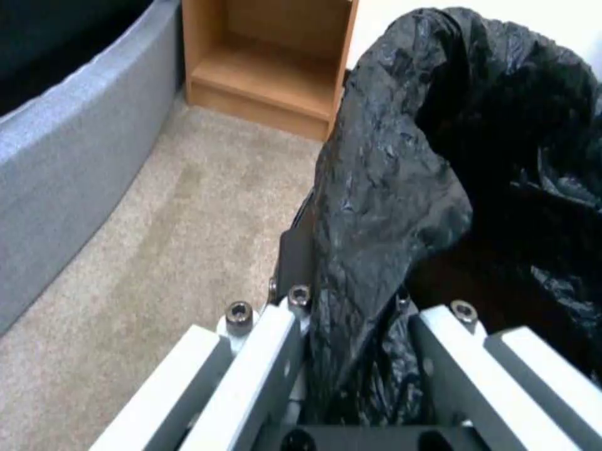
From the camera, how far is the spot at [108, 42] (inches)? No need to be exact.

Around 23in.

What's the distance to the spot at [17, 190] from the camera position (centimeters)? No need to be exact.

Maybe 38cm.

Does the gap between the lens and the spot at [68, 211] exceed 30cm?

yes

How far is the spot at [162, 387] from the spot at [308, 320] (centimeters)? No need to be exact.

My estimate is 5cm.

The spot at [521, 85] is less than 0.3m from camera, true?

yes

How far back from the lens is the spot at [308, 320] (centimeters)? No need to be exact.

Its depth is about 10cm.

